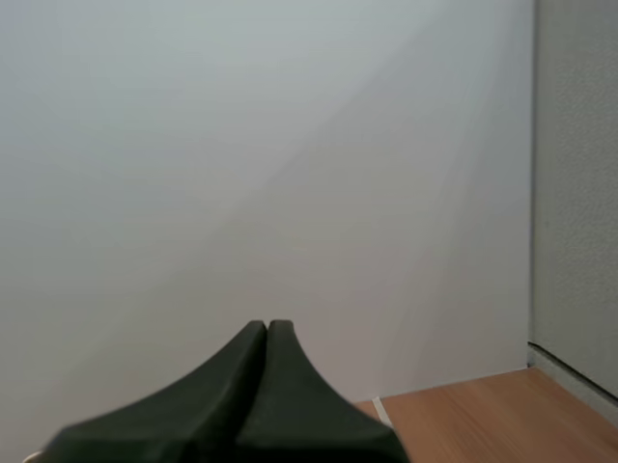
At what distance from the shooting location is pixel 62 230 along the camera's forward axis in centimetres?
46.0

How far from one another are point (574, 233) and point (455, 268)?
0.154 metres

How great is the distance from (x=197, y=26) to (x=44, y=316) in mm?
410

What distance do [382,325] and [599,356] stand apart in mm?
273

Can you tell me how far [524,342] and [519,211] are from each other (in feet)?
0.694

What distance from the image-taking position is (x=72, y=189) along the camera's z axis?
0.451 meters

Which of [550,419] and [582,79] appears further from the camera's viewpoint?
[550,419]

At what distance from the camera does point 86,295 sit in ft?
1.574

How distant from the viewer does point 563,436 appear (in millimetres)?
455

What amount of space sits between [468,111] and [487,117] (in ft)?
0.092

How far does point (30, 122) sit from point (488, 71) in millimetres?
567

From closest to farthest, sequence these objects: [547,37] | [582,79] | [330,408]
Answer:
[330,408], [582,79], [547,37]

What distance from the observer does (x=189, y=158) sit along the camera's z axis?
46.3 centimetres

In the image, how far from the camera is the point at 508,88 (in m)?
0.496

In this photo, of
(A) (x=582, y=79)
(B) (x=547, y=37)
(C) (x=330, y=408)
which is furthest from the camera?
(B) (x=547, y=37)

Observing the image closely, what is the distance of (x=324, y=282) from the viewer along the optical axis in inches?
20.43

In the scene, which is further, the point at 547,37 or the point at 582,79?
the point at 547,37

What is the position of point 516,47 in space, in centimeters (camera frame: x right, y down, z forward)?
(26.8, -24.6, 48.5)

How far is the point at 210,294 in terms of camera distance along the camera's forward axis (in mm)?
501

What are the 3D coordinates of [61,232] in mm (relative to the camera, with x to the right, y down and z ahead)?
(-310, -3, 460)

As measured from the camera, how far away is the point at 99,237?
18.42 inches

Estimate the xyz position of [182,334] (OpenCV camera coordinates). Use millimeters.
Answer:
(-175, 135, 507)
